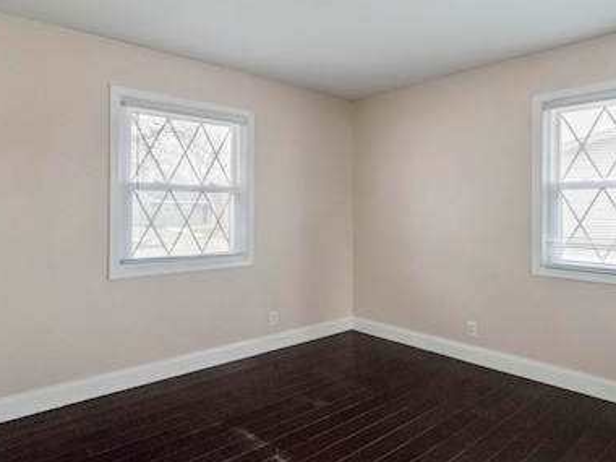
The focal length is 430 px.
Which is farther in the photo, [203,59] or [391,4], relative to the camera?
[203,59]

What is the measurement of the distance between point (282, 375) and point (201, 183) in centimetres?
173

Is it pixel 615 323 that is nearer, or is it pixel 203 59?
pixel 615 323

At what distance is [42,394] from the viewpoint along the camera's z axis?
291 centimetres

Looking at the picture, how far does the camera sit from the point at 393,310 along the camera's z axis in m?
4.41

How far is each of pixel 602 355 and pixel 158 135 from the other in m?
3.72

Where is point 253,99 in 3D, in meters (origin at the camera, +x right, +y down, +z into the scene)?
(-0.50, -1.23, 3.91)

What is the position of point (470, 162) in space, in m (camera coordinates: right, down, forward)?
(1.45, -0.61, 3.71)

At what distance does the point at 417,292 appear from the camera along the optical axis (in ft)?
13.7

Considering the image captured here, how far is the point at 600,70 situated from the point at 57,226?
395 cm

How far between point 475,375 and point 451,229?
126 cm

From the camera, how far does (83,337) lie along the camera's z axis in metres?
3.08

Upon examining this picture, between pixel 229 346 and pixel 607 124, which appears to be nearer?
pixel 607 124

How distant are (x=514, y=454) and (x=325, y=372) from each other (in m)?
1.56

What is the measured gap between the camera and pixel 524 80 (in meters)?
3.33

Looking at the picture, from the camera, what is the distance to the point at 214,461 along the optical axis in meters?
2.31

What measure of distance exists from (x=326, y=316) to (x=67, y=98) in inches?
122

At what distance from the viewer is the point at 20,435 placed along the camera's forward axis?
2.60 meters

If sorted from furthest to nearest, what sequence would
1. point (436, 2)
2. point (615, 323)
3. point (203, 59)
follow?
point (203, 59) → point (615, 323) → point (436, 2)

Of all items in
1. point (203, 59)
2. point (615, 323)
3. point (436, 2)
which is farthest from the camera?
point (203, 59)

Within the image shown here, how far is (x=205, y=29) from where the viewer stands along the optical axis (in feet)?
9.62

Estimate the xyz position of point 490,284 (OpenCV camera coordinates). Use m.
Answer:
(1.57, 0.45, 3.61)

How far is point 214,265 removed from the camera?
372 centimetres
